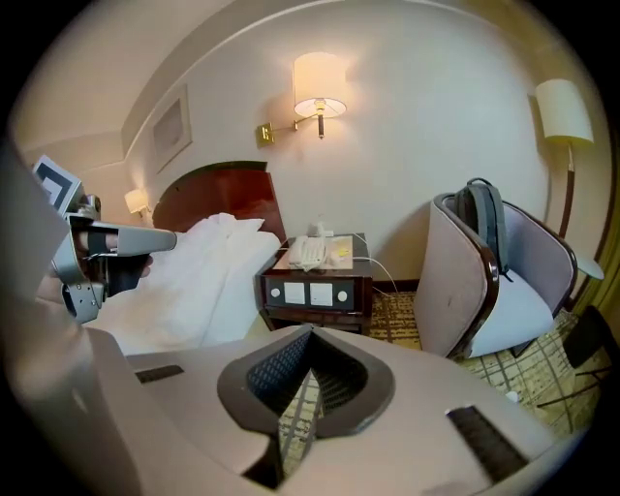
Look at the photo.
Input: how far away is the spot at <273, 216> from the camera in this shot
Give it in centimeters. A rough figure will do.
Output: The depth is 97 cm.
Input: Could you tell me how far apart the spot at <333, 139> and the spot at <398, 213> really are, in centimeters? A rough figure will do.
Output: Straight line: 57 cm.
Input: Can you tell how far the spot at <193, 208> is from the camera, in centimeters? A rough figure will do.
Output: It's 112 cm away.
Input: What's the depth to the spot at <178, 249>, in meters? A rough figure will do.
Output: The camera is 0.54 m from the spot at <178, 249>.
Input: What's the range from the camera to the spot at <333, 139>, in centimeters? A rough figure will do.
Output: That's 69 cm.
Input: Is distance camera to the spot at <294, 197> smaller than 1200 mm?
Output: yes
